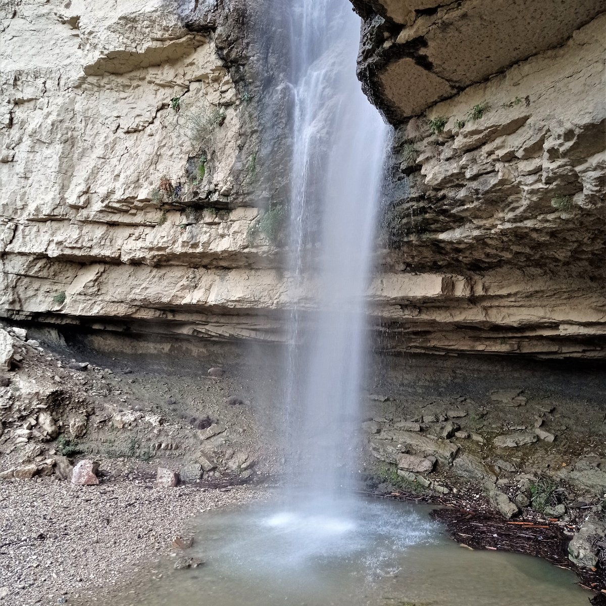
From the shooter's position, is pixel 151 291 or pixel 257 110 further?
pixel 151 291

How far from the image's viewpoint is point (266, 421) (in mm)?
8703

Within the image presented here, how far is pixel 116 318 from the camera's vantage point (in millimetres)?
10305

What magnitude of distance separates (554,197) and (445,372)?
594cm

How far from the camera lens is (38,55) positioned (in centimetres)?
926

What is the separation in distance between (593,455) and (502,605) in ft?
14.7

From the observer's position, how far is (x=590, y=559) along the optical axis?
4438mm

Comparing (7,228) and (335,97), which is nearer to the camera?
(335,97)

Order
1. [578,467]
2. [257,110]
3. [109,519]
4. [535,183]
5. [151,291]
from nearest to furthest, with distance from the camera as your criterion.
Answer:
[535,183], [109,519], [578,467], [257,110], [151,291]

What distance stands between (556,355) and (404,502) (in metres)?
4.35

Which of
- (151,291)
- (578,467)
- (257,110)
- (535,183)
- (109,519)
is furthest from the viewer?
(151,291)

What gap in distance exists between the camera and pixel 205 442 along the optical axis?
7.80 metres

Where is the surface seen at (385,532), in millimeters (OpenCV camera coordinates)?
(1043, 2918, 5176)

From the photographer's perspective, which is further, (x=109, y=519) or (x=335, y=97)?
(x=335, y=97)

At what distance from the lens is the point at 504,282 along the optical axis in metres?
6.78

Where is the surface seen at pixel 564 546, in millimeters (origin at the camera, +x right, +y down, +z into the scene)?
(3149, 2924, 4895)

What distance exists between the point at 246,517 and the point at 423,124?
19.2 ft

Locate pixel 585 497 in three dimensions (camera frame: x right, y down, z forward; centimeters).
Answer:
(416, 286, 599)

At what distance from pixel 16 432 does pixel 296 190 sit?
6464 millimetres

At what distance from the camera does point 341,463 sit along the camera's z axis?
294 inches

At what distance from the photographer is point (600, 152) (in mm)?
3799

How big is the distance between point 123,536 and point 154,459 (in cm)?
255

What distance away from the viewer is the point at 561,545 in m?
4.92
